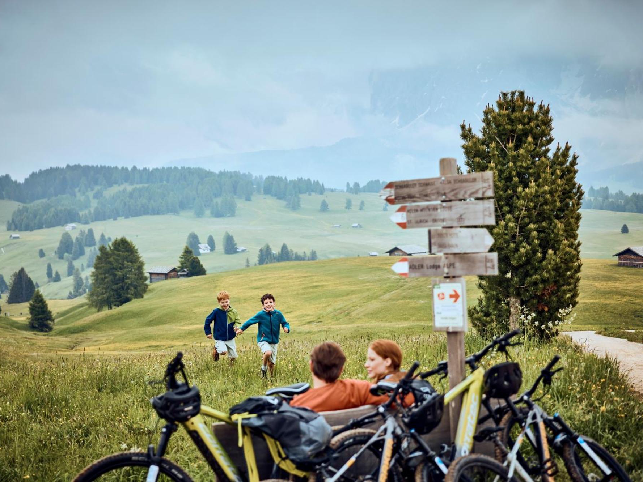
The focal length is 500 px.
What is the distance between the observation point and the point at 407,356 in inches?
442

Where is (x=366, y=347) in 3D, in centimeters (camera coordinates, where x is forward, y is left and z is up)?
(1382, -124, -297)

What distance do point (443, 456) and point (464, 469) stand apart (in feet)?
1.41

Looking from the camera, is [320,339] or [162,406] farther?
[320,339]

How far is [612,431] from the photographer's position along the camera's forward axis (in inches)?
255

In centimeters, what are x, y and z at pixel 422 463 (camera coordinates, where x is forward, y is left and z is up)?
(423, -86, -190)

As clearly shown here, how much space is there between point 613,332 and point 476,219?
2277 cm

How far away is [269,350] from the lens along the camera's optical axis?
10.1 meters

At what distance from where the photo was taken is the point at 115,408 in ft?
27.0

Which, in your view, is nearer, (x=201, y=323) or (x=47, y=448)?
(x=47, y=448)

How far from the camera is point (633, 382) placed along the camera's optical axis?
10348 millimetres

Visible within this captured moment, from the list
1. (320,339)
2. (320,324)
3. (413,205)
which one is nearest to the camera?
(413,205)

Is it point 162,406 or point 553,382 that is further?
point 553,382

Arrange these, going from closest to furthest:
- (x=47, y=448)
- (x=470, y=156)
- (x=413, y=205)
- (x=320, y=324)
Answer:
(x=413, y=205) → (x=47, y=448) → (x=470, y=156) → (x=320, y=324)

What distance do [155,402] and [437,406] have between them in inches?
90.1

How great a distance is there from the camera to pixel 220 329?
37.5 feet

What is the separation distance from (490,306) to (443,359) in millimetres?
5463

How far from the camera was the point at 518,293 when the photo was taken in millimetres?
14925

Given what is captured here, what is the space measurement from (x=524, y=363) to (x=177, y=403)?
668cm

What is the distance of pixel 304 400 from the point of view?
191 inches

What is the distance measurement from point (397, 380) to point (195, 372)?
262 inches

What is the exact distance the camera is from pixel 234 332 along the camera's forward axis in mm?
11481

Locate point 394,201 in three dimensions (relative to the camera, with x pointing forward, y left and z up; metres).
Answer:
(5.73, -0.84, 0.46)
